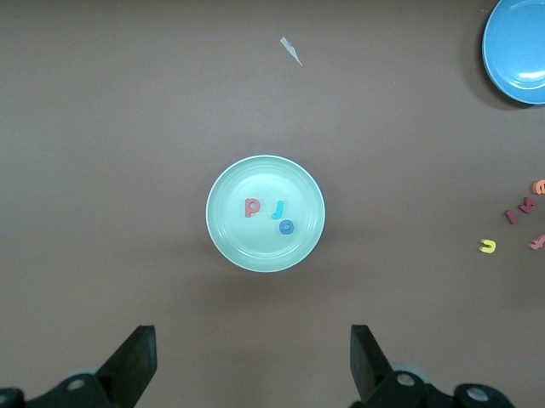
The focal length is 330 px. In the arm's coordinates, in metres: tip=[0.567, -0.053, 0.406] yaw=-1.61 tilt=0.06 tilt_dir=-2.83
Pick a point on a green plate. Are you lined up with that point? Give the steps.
Green plate: pixel (266, 208)
Going straight down, the gripper lands at: (264, 209)
Gap right in the image ~ 0.004 m
Gap up in the image ~ 0.001 m
Image right, in the arm's axes = (cos(yaw), sin(yaw)) = (cos(-1.61), sin(-1.61)) = (-0.039, -0.999)
Image up, in the arm's axes = (-sin(yaw), cos(yaw)) = (0.999, -0.039)
Move = gap right * image right + gap up * image up = 0.004 * (-0.039, -0.999) + 0.001 * (0.999, -0.039) = (0.001, -0.004) m
Goal = tip + move = (0.567, -0.053) + (0.001, -0.004) = (0.568, -0.057) m
Length of the move = sqrt(0.001**2 + (-0.004)**2) = 0.004 m
Lined up (within 0.02 m)? 0.004 < 0.02, so yes
